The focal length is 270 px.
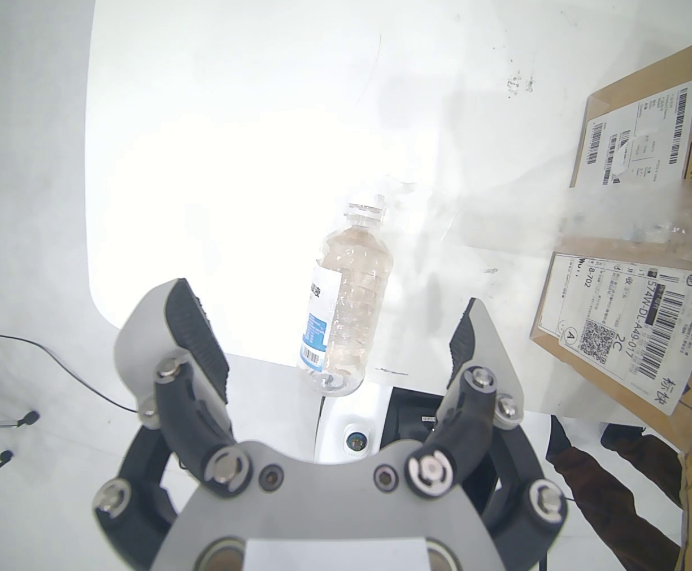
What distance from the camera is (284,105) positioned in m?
0.240

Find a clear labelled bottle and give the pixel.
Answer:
(347, 304)

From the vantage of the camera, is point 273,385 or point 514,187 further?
point 273,385

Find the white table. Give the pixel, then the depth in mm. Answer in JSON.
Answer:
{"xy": [234, 127], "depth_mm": 246}

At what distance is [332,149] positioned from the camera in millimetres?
249

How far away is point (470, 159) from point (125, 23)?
0.354 metres

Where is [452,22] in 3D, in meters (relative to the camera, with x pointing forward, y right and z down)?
(0.220, 0.091, -0.225)

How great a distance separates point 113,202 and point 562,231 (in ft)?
1.498

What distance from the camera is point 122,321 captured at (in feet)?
0.983

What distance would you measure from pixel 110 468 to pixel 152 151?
1.572 meters

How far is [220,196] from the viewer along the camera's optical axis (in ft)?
0.860

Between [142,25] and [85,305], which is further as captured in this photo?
[85,305]

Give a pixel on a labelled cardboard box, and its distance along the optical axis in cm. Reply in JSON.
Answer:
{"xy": [618, 326], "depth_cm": 19.9}

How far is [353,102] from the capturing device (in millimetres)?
238

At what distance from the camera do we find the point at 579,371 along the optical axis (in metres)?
0.231

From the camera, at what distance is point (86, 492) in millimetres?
1136

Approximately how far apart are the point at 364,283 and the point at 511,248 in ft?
0.538

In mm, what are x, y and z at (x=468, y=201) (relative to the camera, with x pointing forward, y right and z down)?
(256, 114, -78)

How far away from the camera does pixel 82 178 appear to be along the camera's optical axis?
2.752 ft

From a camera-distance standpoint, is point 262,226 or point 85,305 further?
point 85,305
